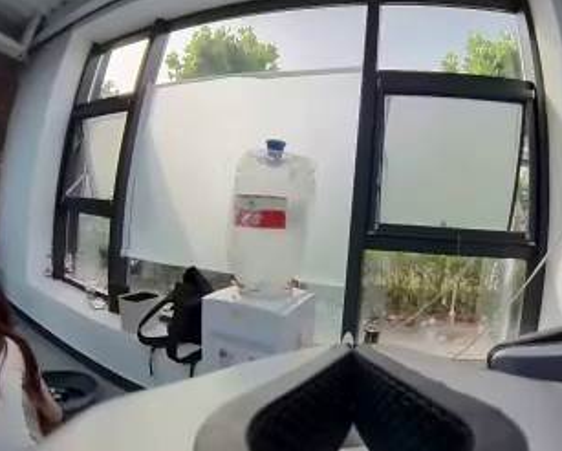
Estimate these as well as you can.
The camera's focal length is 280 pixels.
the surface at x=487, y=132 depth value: 3.8 ft
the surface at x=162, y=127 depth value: 6.4 ft
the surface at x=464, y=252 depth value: 3.6 ft
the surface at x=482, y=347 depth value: 3.8 ft
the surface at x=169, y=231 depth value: 6.2 ft
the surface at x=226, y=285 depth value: 5.6 ft
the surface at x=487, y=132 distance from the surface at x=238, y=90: 5.0 ft
